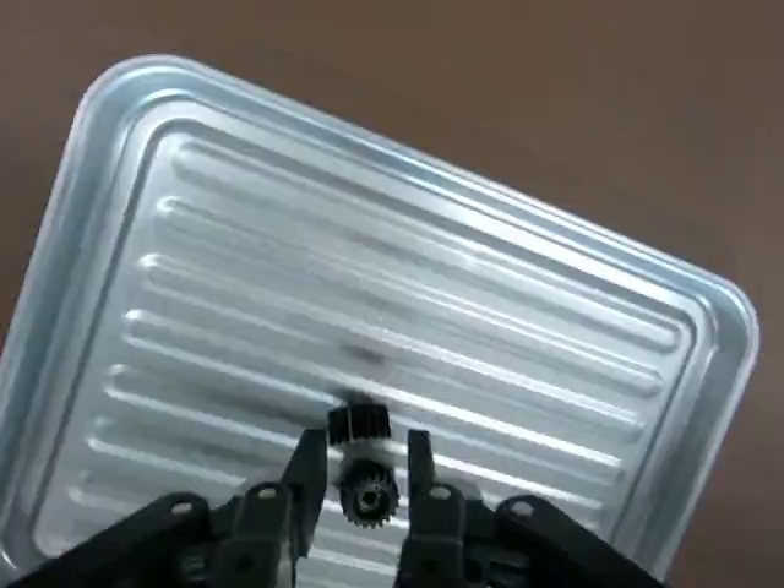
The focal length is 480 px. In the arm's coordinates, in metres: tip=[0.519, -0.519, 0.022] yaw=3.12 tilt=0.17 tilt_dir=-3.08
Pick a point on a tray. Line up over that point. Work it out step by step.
Tray: at (404, 221)
Where the gripper would land: (365, 438)
Gap right in the picture ≈ 0.015 m
Gap up in the picture ≈ 0.076 m
Picture right, in the arm's axes = (cos(yaw), sin(yaw)) = (cos(3.12), sin(3.12)) = (-1.000, 0.022)
Picture up, in the arm's axes = (-sin(yaw), cos(yaw)) = (-0.022, -1.000)
Move = gap right × picture right + gap up × picture up = 0.015 × (-1.000, 0.022) + 0.076 × (-0.022, -1.000) = (-0.017, -0.076) m
Target = tip + move = (0.519, -0.519) + (-0.017, -0.076) = (0.502, -0.595) m
Distance to move = √((-0.017)² + (-0.076)²) = 0.078 m
Lined up to begin with (within 0.02 m)? 0.078 ≥ 0.02, so no
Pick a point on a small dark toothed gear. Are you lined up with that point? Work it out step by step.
Small dark toothed gear: at (365, 497)
Where the gripper would land: (365, 438)
Gap right in the picture ≈ -0.001 m
Gap up in the picture ≈ -0.023 m
Picture right, in the arm's axes = (cos(yaw), sin(yaw)) = (cos(3.12), sin(3.12)) = (-1.000, 0.022)
Picture up, in the arm's axes = (-sin(yaw), cos(yaw)) = (-0.022, -1.000)
Move = gap right × picture right + gap up × picture up = -0.001 × (-1.000, 0.022) + (-0.023) × (-0.022, -1.000) = (0.002, 0.023) m
Target = tip + move = (0.519, -0.519) + (0.002, 0.023) = (0.521, -0.496) m
Distance to move = √(0.002² + 0.023²) = 0.023 m
Lined up (within 0.02 m)? 0.023 ≥ 0.02, so no
